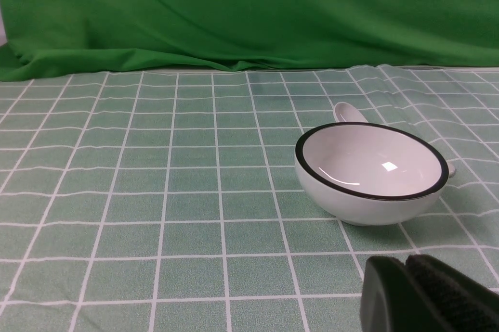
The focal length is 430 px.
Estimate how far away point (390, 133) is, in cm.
37.2
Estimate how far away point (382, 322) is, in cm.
10.0
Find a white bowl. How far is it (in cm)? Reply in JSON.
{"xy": [372, 173], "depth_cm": 36.4}
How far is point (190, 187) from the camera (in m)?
0.387
